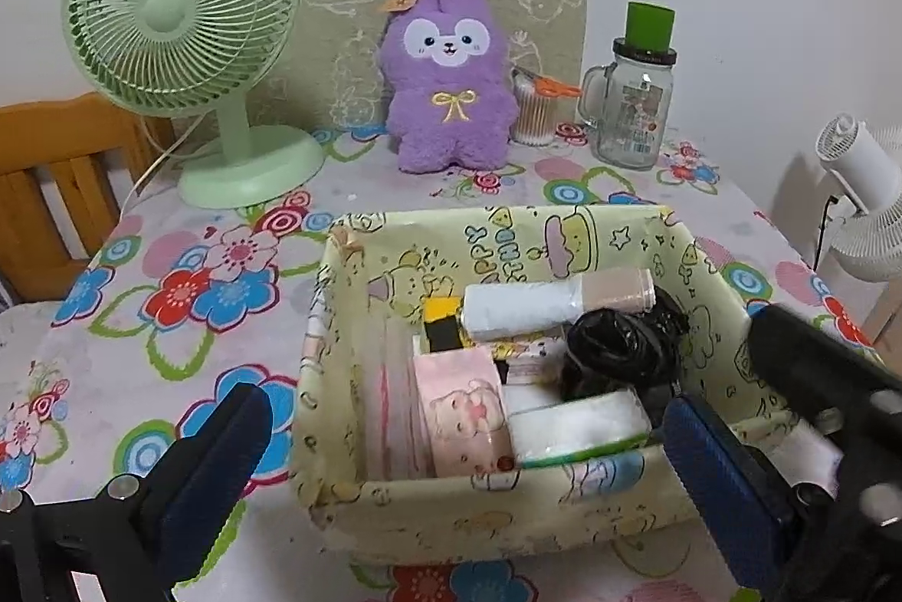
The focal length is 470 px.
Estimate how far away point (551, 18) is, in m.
0.537
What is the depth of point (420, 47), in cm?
45.8
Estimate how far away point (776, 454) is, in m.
0.226
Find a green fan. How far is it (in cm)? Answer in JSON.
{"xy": [185, 24], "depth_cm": 28.5}
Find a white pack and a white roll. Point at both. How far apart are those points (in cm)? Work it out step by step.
White pack: pixel (583, 427), depth ≈ 16.8 cm
White roll: pixel (552, 308), depth ≈ 22.1 cm
Offset across the image ≈ 4.0 cm
Depth offset = 22.1 - 16.8 = 5.3 cm
Straight-line distance = √(offset across the image² + depth offset²) = √(4.0² + 5.3²) = 6.6 cm
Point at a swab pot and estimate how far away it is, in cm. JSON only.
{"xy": [537, 112], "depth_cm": 52.7}
